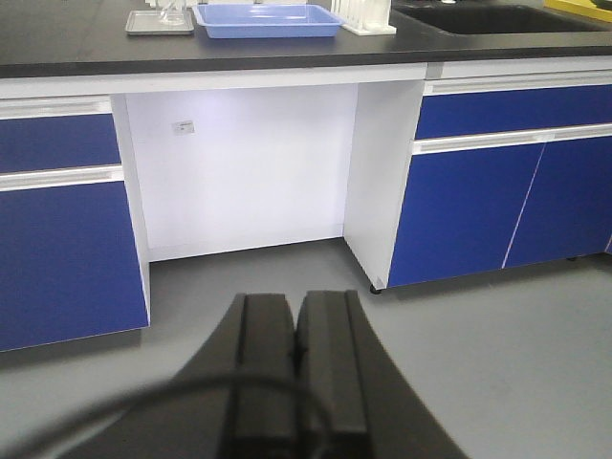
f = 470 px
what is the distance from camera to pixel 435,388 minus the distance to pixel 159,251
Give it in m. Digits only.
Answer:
-0.33
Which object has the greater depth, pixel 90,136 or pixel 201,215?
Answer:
pixel 201,215
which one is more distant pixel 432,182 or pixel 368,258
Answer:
pixel 368,258
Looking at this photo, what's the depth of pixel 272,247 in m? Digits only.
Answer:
1.63
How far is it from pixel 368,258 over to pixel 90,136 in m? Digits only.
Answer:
0.88
